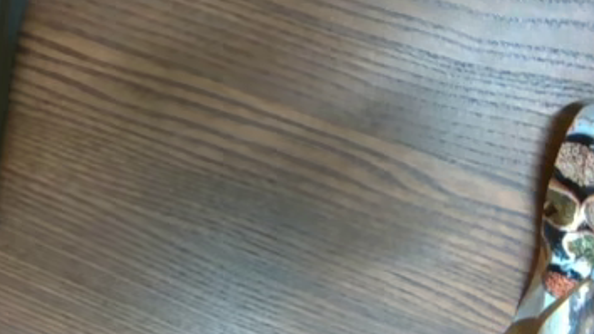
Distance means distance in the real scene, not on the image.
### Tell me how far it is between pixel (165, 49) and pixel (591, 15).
0.176 metres

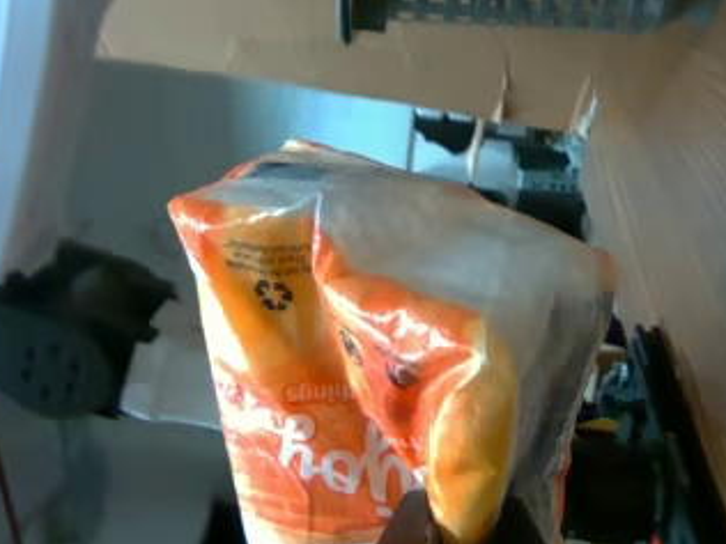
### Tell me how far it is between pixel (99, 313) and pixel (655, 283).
0.431 metres

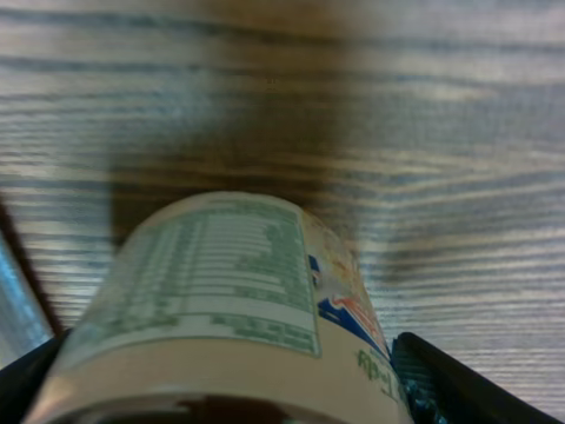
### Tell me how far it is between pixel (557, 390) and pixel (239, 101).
0.140 metres

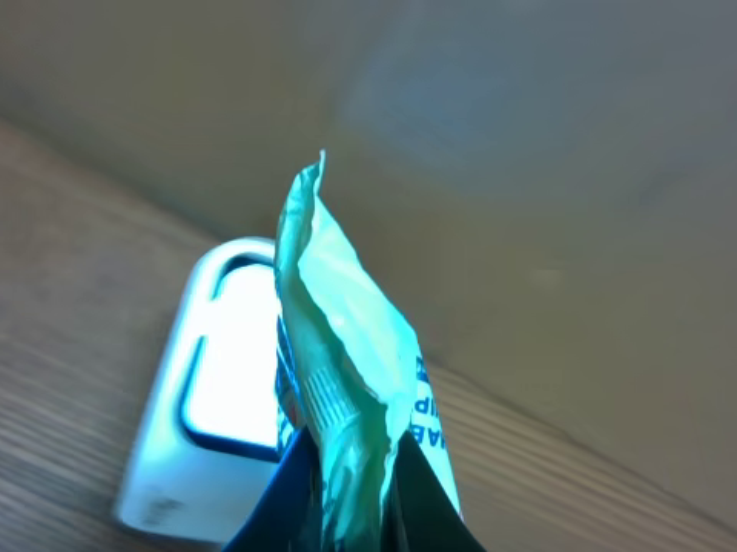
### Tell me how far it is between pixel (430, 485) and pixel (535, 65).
0.188 metres

